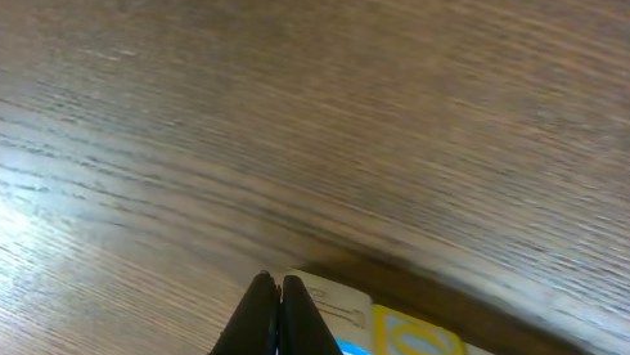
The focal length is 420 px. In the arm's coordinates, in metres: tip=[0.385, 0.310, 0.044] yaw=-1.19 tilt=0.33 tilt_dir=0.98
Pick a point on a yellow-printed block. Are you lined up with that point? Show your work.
Yellow-printed block: at (421, 344)
Spot straight below the gripper: (303, 221)
Error right in the picture ≈ 0.040 m
Error up in the picture ≈ -0.033 m
Picture right, in the arm's axes = (cos(yaw), sin(yaw)) = (cos(-1.19), sin(-1.19)) = (0.372, -0.928)
Picture up, in the arm's axes = (-sin(yaw), cos(yaw)) = (0.928, 0.372)
Move = error right · picture right + error up · picture up = 0.040 · (0.372, -0.928) + (-0.033) · (0.928, 0.372) = (-0.016, -0.049) m
Goal = tip + move = (0.385, 0.310) + (-0.016, -0.049) = (0.369, 0.261) m
Distance to move = √((-0.016)² + (-0.049)²) = 0.052 m
Lined up (within 0.02 m)? 0.052 ≥ 0.02, so no
